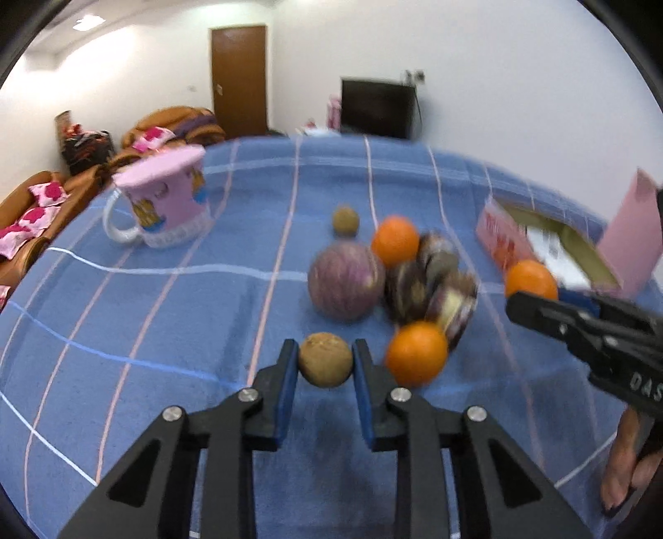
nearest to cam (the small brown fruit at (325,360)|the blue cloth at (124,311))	The small brown fruit
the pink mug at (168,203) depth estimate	7.8 in
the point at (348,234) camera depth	9.4 in
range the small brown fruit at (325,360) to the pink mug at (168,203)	8.2 in
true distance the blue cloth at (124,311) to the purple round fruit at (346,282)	6.9 in
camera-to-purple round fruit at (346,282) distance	5.6 in
